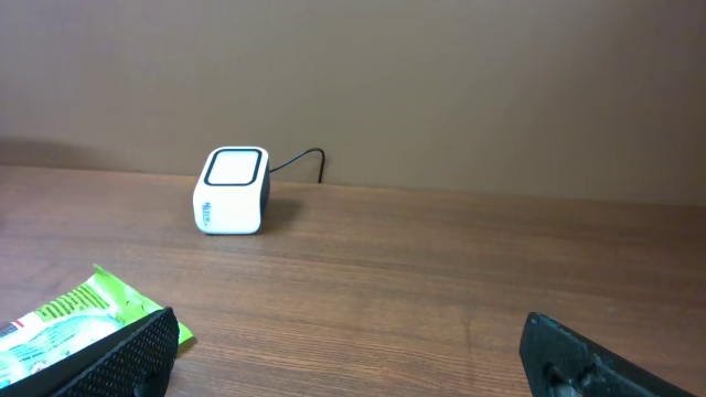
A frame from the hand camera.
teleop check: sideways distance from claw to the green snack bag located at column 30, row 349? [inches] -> 9.0 left
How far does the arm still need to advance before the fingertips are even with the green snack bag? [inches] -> 4.4
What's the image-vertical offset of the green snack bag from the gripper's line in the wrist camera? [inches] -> 5.2 down
